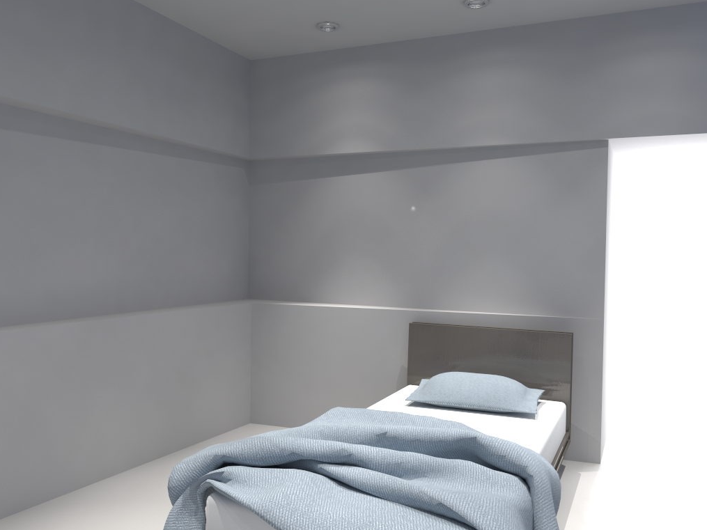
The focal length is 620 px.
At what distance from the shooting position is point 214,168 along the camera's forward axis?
14.8ft

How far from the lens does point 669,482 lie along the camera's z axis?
3.53 m

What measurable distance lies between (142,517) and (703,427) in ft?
13.3

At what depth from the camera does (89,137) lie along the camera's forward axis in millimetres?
3504

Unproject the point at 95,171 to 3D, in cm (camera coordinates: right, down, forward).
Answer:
(-148, -54, 354)

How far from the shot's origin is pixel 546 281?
3944mm

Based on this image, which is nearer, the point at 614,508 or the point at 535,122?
the point at 614,508

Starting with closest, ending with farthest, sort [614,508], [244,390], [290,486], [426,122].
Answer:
1. [290,486]
2. [614,508]
3. [426,122]
4. [244,390]

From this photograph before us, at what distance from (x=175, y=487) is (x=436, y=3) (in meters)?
2.93

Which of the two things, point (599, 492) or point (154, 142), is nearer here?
point (599, 492)

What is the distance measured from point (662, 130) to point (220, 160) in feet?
9.70

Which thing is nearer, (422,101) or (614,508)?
(614,508)

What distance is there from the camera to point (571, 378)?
147 inches

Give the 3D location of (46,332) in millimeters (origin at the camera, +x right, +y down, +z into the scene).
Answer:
(-1554, 342, 3124)

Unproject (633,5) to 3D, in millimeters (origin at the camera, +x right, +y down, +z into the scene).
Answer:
(1633, -1511, 3607)

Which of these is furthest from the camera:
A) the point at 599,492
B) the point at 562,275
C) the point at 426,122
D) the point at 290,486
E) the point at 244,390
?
the point at 244,390

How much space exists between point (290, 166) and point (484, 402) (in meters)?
2.38

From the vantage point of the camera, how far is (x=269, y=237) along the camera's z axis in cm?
484

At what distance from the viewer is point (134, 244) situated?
3.83m

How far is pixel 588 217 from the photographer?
12.6ft

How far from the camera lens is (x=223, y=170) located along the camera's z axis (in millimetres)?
4617

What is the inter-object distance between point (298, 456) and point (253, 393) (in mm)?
2393

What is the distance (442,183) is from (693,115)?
1535 mm
